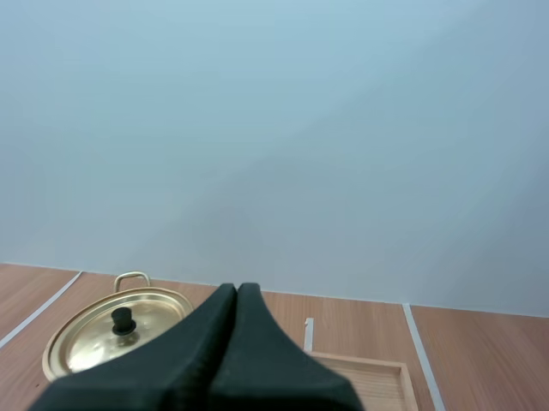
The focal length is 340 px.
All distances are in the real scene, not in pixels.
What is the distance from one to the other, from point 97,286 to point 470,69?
2.271 feet

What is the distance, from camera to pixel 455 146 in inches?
18.21

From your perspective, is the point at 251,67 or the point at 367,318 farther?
the point at 367,318

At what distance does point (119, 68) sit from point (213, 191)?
225mm

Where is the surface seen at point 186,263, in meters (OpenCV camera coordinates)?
(-0.166, 0.102, 0.613)

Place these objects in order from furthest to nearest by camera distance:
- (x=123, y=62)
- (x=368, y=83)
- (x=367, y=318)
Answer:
(x=367, y=318) → (x=123, y=62) → (x=368, y=83)

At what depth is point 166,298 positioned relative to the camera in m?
0.474

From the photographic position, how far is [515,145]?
1.480ft

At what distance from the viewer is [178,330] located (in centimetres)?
7.8

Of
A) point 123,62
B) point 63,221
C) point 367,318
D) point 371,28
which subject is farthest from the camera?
point 63,221

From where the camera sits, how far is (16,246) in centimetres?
65.6

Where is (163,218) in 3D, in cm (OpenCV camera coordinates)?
(-19.7, 1.9, 57.9)

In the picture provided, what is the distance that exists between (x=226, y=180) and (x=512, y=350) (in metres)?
0.499

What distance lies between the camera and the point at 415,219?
1.690 feet

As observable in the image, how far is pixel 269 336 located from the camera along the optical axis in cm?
7.8

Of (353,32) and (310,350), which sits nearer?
(353,32)

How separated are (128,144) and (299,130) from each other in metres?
0.273

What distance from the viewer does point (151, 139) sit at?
51.9 cm

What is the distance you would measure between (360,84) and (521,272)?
39.7 centimetres

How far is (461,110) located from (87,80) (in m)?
0.535

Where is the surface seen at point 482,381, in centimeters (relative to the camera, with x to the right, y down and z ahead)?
(27.2, 23.1, 43.8)

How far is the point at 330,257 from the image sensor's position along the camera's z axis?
564 millimetres

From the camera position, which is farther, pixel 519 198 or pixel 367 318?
pixel 367 318
